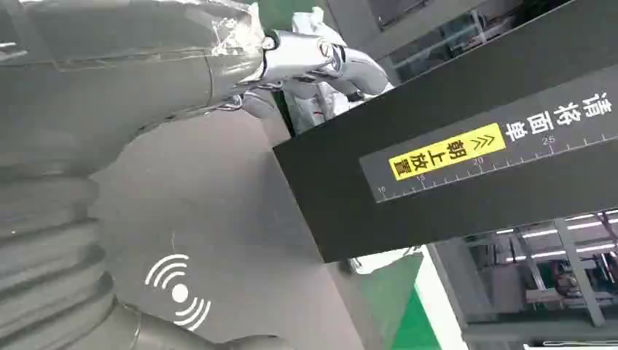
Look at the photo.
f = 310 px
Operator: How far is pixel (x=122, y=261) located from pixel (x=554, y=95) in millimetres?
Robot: Approx. 306 millimetres.
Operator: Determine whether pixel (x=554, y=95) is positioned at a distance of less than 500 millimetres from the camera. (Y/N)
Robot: Y.
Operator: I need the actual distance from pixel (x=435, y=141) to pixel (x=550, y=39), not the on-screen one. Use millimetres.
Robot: Approx. 100 millimetres.
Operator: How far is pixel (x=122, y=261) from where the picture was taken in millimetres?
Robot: Approx. 190 millimetres.
